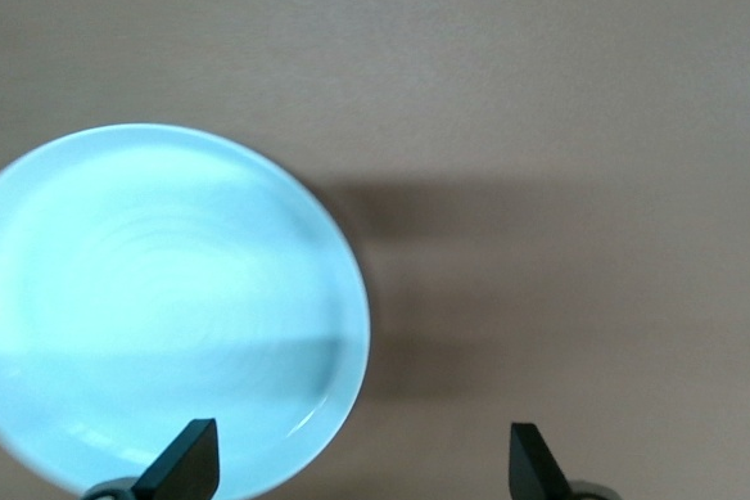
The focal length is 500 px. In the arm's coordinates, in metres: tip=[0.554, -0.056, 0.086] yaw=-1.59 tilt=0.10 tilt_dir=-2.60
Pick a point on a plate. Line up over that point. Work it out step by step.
Plate: at (174, 284)
Going straight down, the gripper lands at: (368, 344)
Gap right in the picture ~ -0.092 m
Gap up in the picture ~ 0.031 m
Picture right, in the arm's axes = (cos(yaw), sin(yaw)) = (cos(-1.59), sin(-1.59)) = (-0.019, -1.000)
Picture up, in the arm's axes = (-sin(yaw), cos(yaw)) = (1.000, -0.019)
Move = gap right * picture right + gap up * picture up = -0.092 * (-0.019, -1.000) + 0.031 * (1.000, -0.019) = (0.033, 0.091) m
Target = tip + move = (0.554, -0.056) + (0.033, 0.091) = (0.587, 0.035) m
Distance to move = sqrt(0.033**2 + 0.091**2) = 0.097 m
Lined up to begin with (within 0.02 m)? 0.097 >= 0.02, so no
